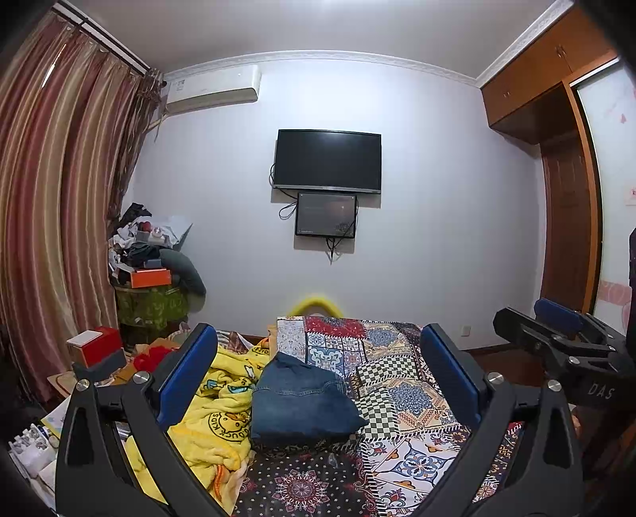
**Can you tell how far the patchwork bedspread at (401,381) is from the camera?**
Roughly 0.62 m

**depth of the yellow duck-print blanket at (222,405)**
Roughly 0.48 m

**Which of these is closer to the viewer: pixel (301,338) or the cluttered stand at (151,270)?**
Pixel (301,338)

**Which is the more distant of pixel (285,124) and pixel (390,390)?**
Pixel (285,124)

